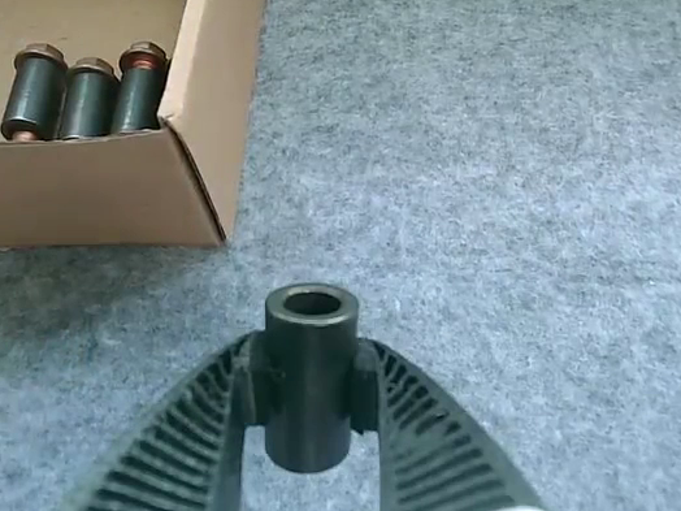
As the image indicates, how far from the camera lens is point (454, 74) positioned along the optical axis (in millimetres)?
244

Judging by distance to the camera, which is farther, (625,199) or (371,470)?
(625,199)

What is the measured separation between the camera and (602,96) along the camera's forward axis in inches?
9.19

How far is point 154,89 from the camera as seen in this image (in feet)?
0.703

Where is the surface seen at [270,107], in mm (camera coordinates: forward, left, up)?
(243, 28, 61)

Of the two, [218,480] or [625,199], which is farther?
[625,199]

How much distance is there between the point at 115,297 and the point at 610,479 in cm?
16.7

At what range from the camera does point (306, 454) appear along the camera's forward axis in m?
0.122

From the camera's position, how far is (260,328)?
0.648ft

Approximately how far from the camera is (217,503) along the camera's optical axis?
0.085m

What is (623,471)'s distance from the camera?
0.536ft

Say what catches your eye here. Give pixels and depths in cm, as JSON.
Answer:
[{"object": "black sleeve", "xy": [311, 376], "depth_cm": 11.6}]

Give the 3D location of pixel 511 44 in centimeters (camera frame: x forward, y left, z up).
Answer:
(25.1, -7.5, 9.2)

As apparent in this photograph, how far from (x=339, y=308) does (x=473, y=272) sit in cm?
9.0

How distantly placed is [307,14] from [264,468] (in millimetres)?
196

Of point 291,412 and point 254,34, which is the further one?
point 254,34

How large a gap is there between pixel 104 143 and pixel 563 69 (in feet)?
0.601

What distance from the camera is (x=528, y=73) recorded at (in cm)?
24.2
